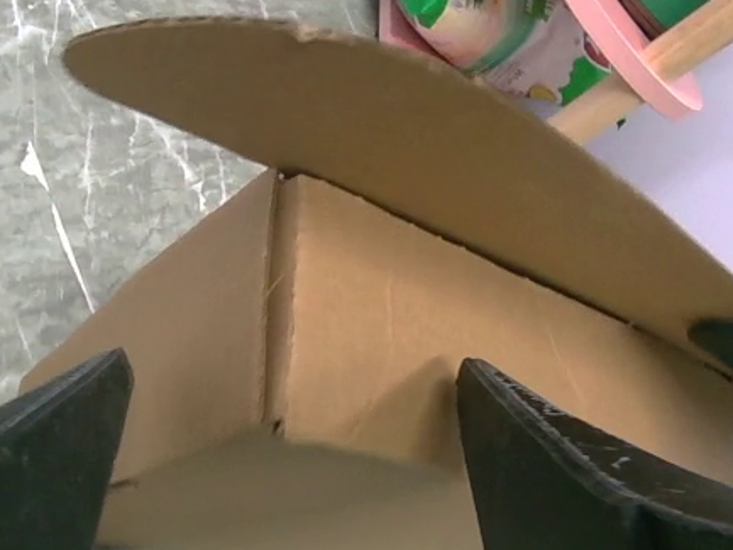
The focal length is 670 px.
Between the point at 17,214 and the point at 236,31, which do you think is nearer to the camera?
the point at 236,31

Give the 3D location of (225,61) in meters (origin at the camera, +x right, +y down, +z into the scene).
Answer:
(-0.024, -0.036, 0.111)

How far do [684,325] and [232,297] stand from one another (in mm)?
136

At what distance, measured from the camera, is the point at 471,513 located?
0.201 metres

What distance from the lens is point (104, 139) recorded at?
358mm

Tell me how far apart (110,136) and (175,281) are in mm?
220

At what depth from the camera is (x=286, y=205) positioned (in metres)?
0.143

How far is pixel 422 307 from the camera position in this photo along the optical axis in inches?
6.21

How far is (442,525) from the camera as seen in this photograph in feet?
0.715

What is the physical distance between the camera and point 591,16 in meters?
0.435

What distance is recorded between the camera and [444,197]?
0.150m

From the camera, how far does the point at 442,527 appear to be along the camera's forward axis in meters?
0.222

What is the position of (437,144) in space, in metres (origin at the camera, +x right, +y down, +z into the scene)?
(0.014, -0.025, 0.130)

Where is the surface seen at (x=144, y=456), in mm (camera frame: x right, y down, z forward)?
(-54, 44, 157)

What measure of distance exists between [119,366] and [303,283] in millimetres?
45

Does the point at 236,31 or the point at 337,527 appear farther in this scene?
the point at 337,527

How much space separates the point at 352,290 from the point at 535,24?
0.551m

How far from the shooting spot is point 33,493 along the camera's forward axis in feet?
0.315

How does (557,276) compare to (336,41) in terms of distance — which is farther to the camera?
(557,276)

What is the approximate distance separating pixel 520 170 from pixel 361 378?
0.175ft

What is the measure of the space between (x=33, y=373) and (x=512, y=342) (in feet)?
0.619

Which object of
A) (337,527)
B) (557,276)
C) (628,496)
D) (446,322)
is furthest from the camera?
(337,527)

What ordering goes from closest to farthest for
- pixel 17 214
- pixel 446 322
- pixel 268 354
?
pixel 268 354
pixel 446 322
pixel 17 214
